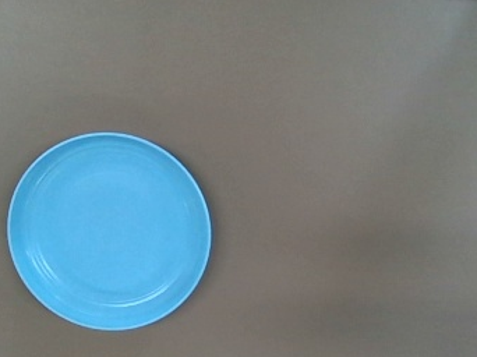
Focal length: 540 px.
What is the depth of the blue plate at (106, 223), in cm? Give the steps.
Real size: about 19.9 cm
Edges: (9, 231), (209, 231)
Size in pixels = 209 - 9 = 200 px
Distance from the camera = focal length * real size / size in pixels = 540 * 19.9 / 200 = 53.7 cm
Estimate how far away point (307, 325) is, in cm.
56.9
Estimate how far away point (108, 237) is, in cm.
54.7
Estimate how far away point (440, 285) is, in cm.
55.8
